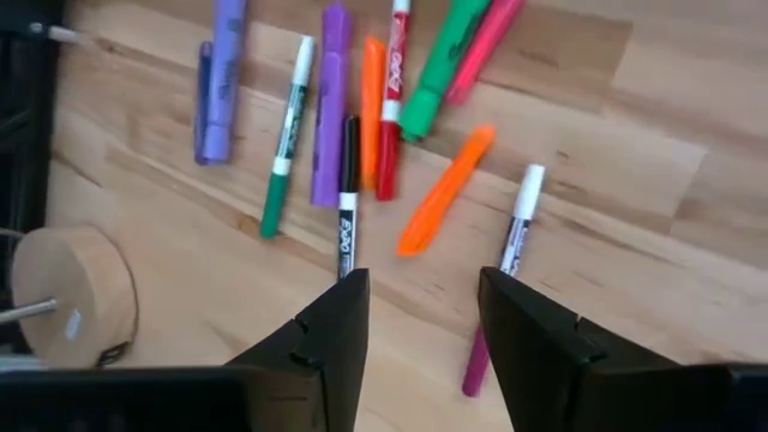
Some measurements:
Q1. What lateral offset separates the round wooden disc at (70, 269) from the gripper's fingertips, in centimetres?
A1. 29.2 cm to the left.

Q2. Find the distance between the round wooden disc at (70, 269) and the camera. Answer in centimetres.
A2. ~33.6 cm.

